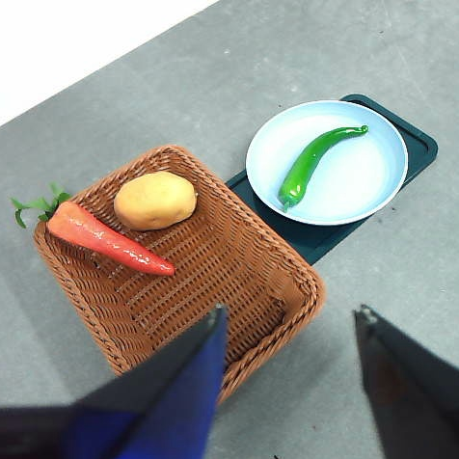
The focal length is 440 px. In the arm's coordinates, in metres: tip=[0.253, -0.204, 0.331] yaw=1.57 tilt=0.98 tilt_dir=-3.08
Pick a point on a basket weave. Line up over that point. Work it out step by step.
Basket weave: pixel (231, 260)
Going straight down, the gripper lands: below the picture
Gap right in the picture ~ -0.098 m
Gap up in the picture ~ 0.209 m
Picture right, in the arm's axes = (cos(yaw), sin(yaw)) = (cos(1.57), sin(1.57)) = (0.001, 1.000)
Picture up, in the arm's axes = (-sin(yaw), cos(yaw)) = (-1.000, 0.001)
Move = gap right * picture right + gap up * picture up = -0.098 * (0.001, 1.000) + 0.209 * (-1.000, 0.001) = (-0.209, -0.098) m
New position = tip + move = (0.253, -0.204) + (-0.209, -0.098) = (0.044, -0.302) m
Distance to move = sqrt((-0.209)**2 + (-0.098)**2) = 0.231 m
Lined up before the move (within 0.02 m)? 0.231 >= 0.02, so no
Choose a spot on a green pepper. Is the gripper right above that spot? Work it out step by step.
Green pepper: pixel (291, 192)
Going straight down, the gripper lands: below the picture
Gap right in the picture ~ -0.026 m
Gap up in the picture ~ 0.290 m
Picture right, in the arm's axes = (cos(yaw), sin(yaw)) = (cos(1.57), sin(1.57)) = (0.001, 1.000)
Picture up, in the arm's axes = (-sin(yaw), cos(yaw)) = (-1.000, 0.001)
Move = gap right * picture right + gap up * picture up = -0.026 * (0.001, 1.000) + 0.290 * (-1.000, 0.001) = (-0.290, -0.026) m
New position = tip + move = (0.253, -0.204) + (-0.290, -0.026) = (-0.037, -0.230) m
Distance to move = sqrt((-0.290)**2 + (-0.026)**2) = 0.291 m
Lined up (within 0.02 m)? 0.291 >= 0.02, so no
